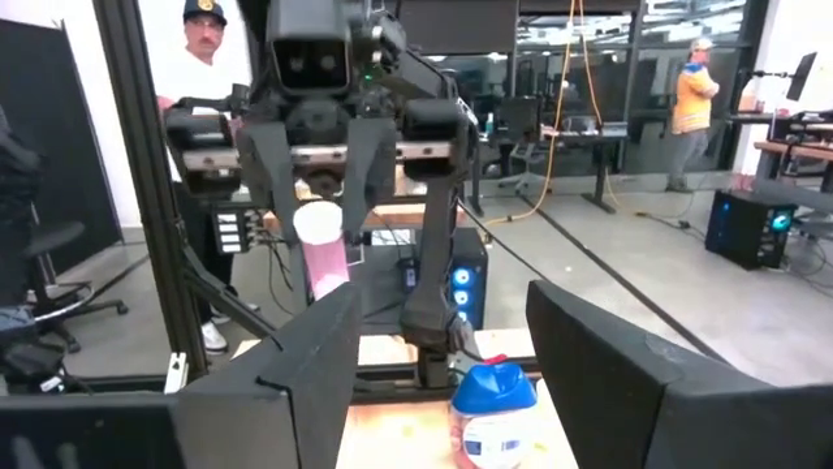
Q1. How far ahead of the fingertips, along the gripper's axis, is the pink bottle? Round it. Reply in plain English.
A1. 11 cm more.

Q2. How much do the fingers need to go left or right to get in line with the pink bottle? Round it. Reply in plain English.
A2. Maybe 6 cm to the left.

